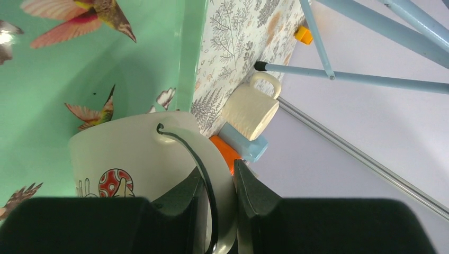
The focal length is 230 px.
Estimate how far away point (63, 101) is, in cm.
15.4
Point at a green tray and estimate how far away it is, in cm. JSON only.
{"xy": [69, 71], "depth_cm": 14.4}
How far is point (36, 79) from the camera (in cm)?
13.0
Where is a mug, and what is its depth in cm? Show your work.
Pixel: (250, 108)
Edge pixels: (234, 127), (276, 78)
Size in the image = √((276 - 234)² + (127 - 78)²) = 65 px
Physical size ≈ 12.7 cm
Depth = focal length × physical size / size in the image = 230 × 12.7 / 65 = 44.9 cm
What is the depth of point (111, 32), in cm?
15.2
